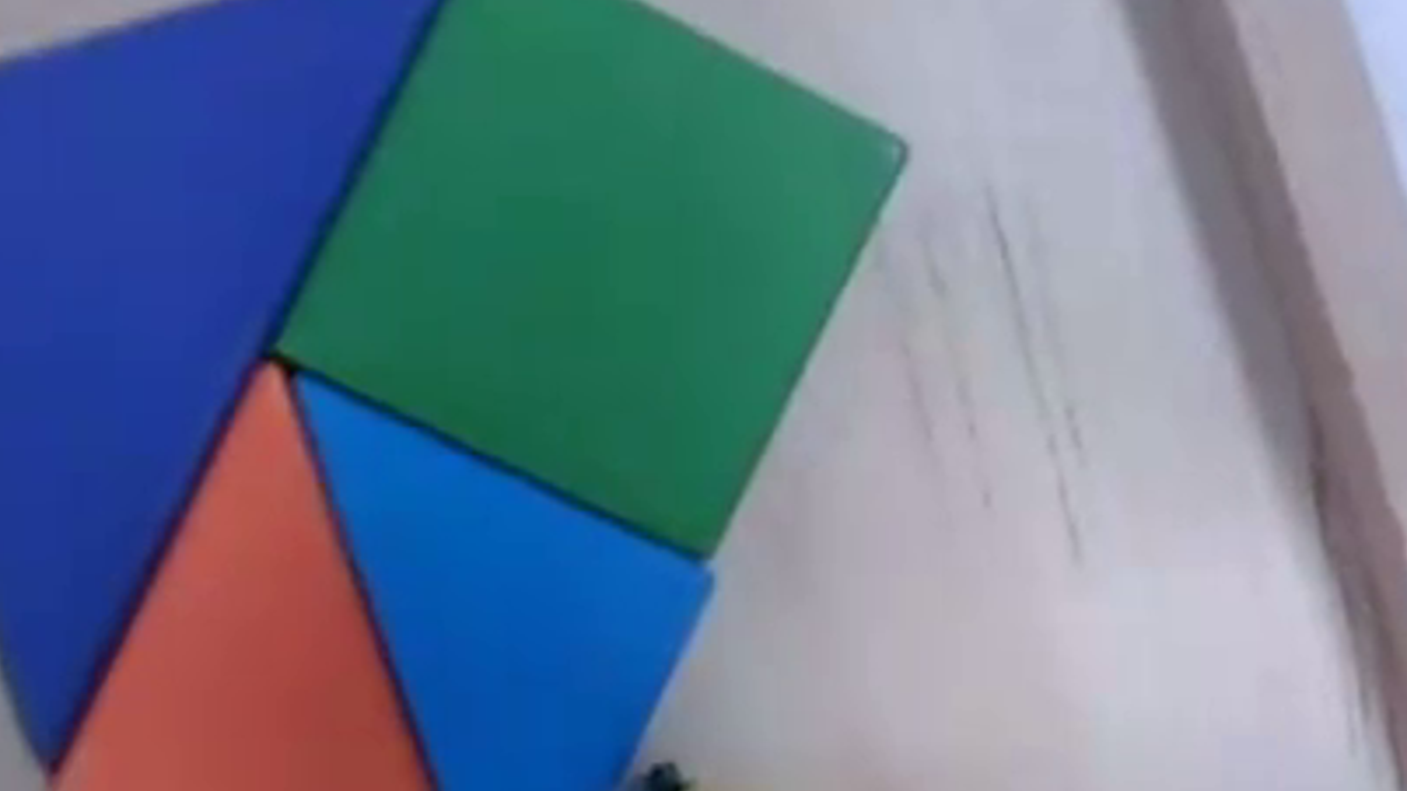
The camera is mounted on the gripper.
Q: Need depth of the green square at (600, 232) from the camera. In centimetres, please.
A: 11.7 centimetres.
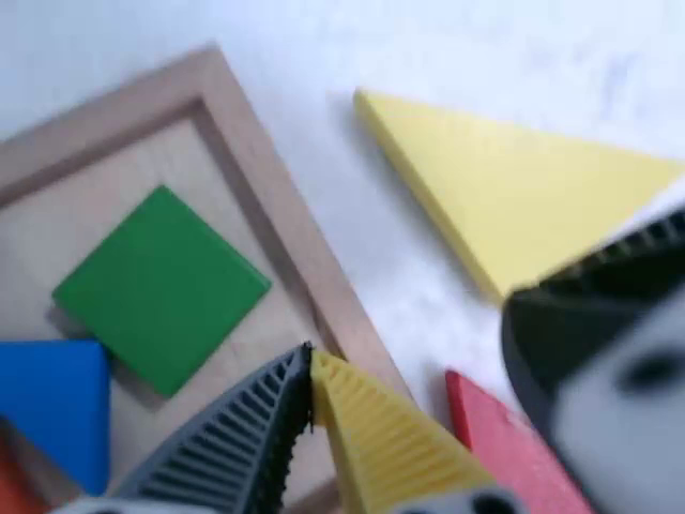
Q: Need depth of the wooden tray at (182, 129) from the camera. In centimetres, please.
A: 12.4 centimetres.
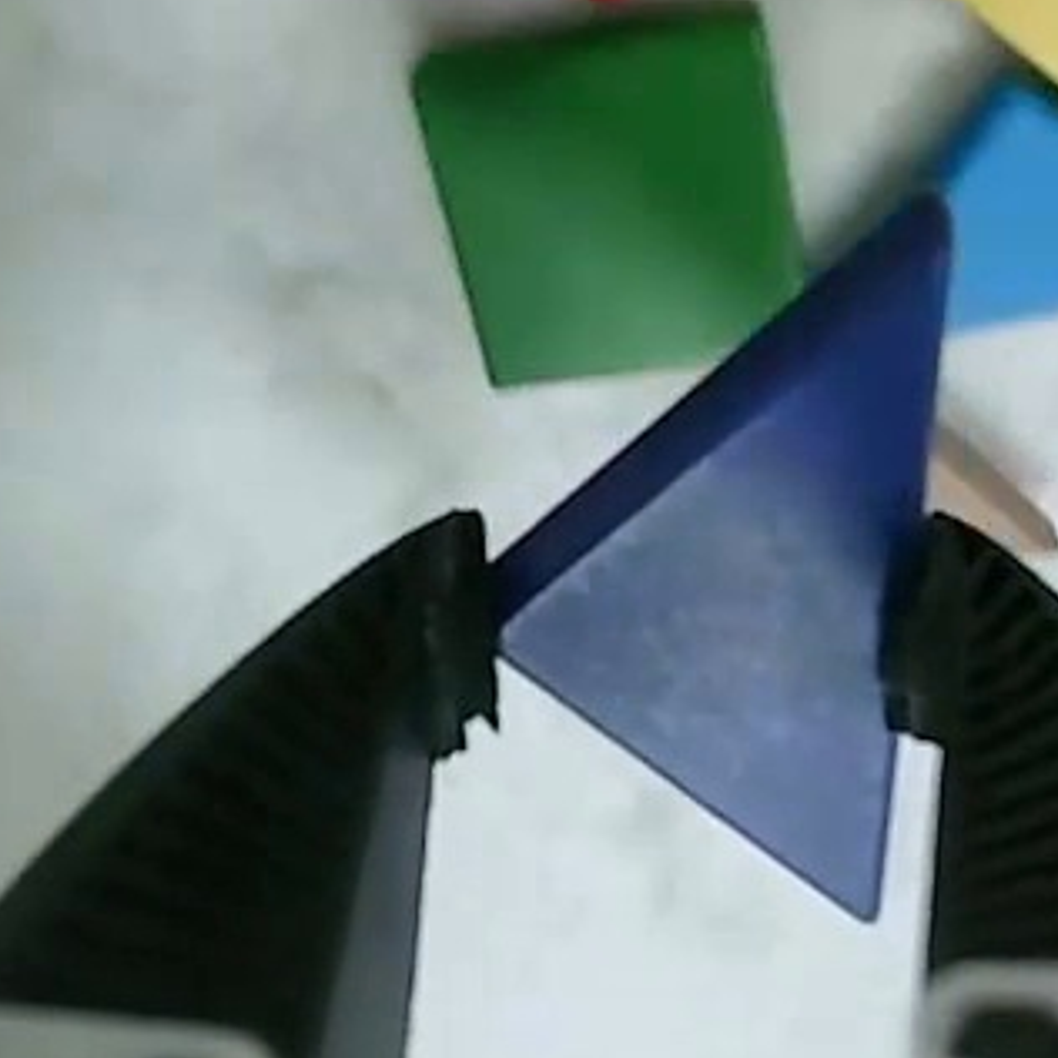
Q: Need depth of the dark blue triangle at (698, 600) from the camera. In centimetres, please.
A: 12.4 centimetres.
